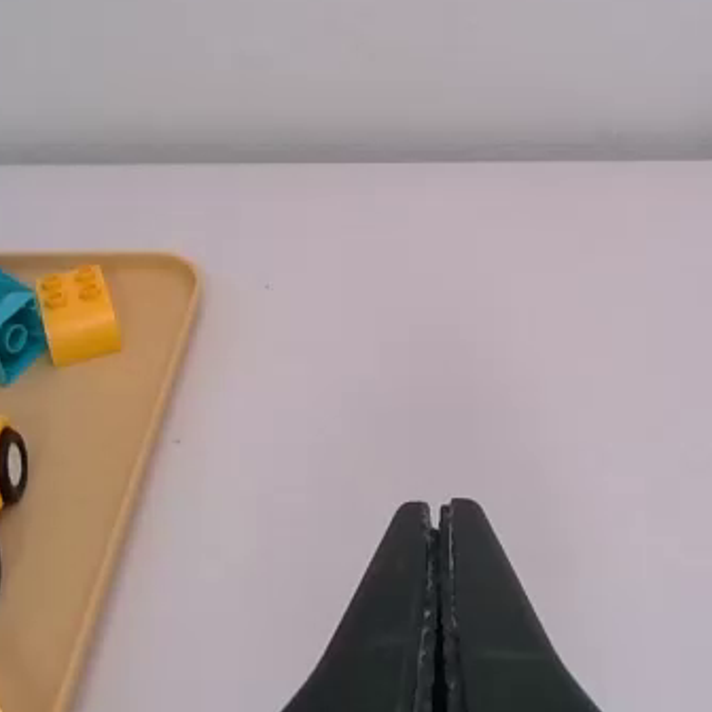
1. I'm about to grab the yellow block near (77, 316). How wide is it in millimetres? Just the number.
31
